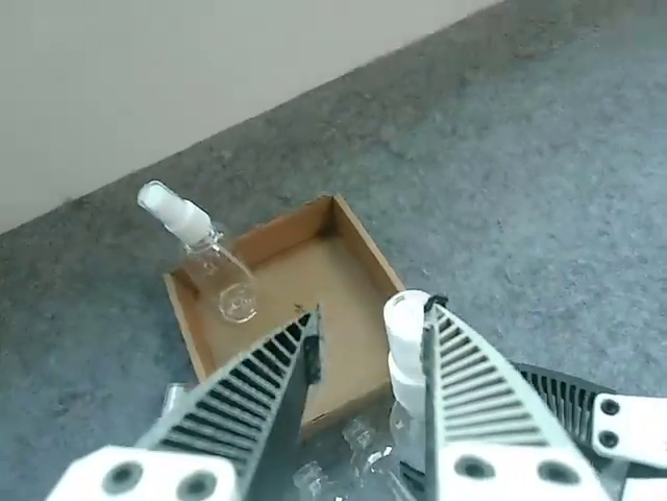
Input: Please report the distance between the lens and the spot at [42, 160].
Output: 431 mm.
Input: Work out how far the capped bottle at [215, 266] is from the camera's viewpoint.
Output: 321 mm.
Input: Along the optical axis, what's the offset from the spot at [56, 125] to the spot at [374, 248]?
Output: -62 mm.
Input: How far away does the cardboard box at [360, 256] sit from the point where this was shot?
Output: 383 mm.
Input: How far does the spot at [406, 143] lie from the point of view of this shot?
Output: 465 mm.
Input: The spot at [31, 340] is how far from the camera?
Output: 390 mm.
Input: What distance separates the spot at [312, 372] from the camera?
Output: 124 mm.
